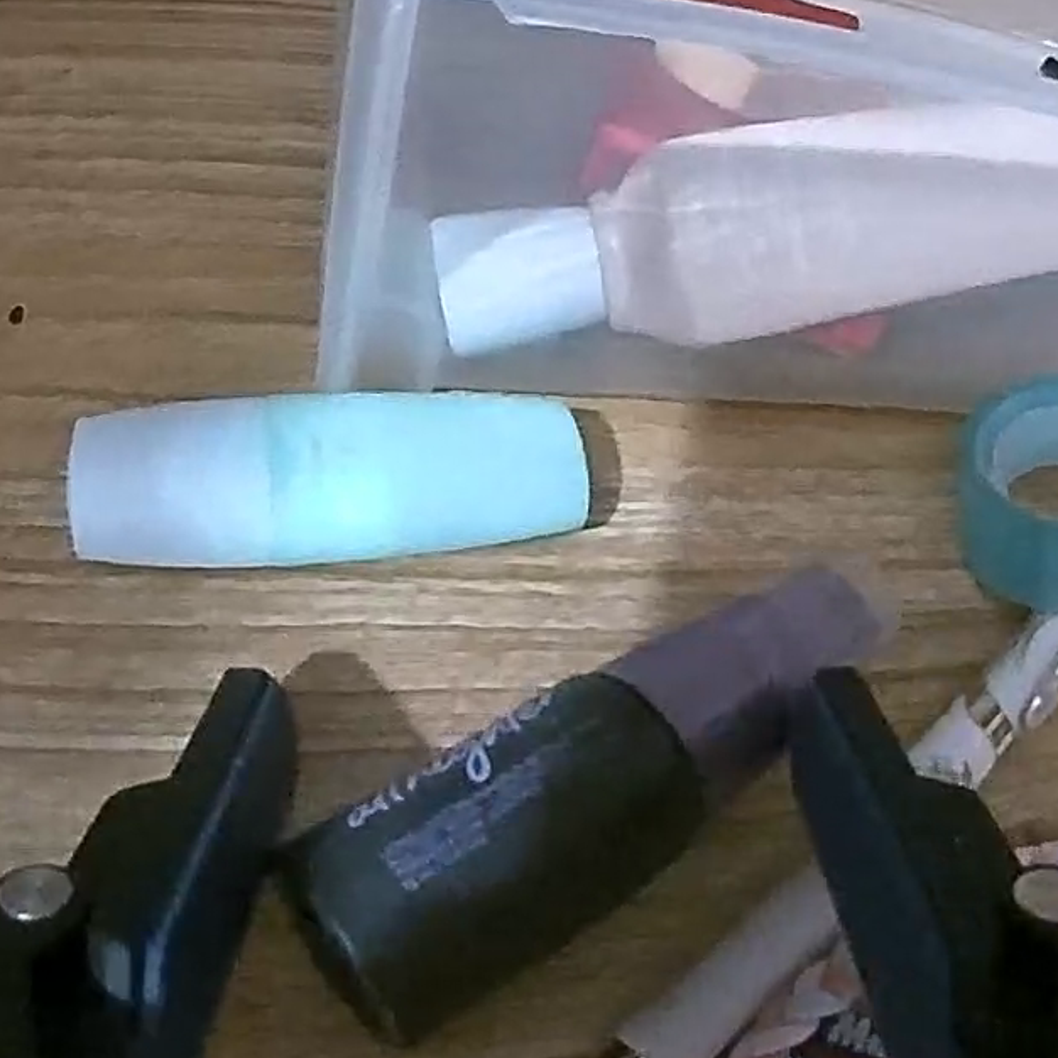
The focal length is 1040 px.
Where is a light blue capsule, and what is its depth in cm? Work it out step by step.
Position in the image: (337, 479)
Edge pixels: (337, 393), (344, 564)
Apparent size = √((344 − 337)² + (564 − 393)²) = 171 px
True size ≈ 2.3 cm
Depth = focal length × true size / apparent size = 1040 × 2.3 / 171 = 14.0 cm
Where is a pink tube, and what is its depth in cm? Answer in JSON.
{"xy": [903, 234], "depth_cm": 14.0}
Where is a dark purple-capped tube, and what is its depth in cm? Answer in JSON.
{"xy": [548, 825], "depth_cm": 10.2}
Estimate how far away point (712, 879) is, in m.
0.127
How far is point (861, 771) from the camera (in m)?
0.093
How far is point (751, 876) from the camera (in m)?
0.129
